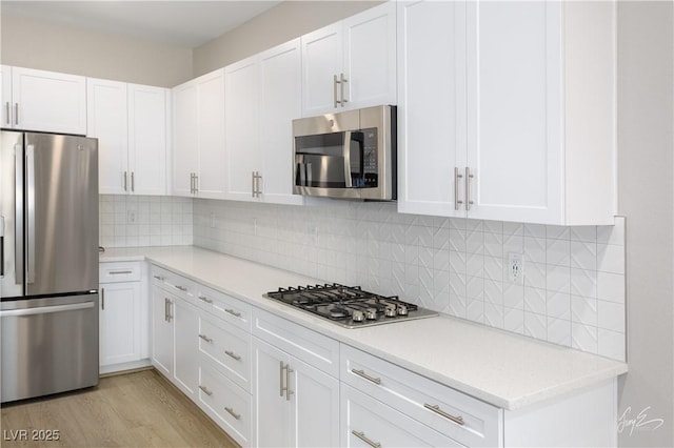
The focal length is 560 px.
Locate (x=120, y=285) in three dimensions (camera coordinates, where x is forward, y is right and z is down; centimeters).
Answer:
(434, -169, 48)

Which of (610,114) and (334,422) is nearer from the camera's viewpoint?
(610,114)

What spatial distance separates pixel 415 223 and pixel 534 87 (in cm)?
106

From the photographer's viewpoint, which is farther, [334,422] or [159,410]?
[159,410]

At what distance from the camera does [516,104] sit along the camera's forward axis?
6.02 ft

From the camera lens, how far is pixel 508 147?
73.7 inches

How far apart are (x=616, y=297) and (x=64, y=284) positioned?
11.4 ft

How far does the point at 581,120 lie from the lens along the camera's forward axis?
5.77 ft

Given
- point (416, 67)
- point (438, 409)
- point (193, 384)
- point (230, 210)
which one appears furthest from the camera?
point (230, 210)

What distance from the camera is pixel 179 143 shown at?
15.3 feet

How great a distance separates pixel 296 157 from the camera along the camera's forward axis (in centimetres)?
296

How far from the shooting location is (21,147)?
3635 millimetres

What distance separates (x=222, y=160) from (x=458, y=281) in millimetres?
2128

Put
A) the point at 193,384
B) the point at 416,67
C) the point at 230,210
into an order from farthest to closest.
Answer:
the point at 230,210 → the point at 193,384 → the point at 416,67

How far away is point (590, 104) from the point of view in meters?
1.78

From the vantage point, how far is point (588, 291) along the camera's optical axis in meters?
1.96

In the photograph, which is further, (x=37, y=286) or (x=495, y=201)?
(x=37, y=286)

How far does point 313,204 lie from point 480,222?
100 centimetres

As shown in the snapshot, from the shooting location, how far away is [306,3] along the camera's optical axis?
3691 mm

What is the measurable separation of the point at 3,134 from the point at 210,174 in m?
1.35

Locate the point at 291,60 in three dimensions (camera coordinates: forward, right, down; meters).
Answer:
(3.10, -0.26, -0.91)

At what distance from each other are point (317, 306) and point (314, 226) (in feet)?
3.30

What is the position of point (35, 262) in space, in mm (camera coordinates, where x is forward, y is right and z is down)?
(3713, -2017, 257)
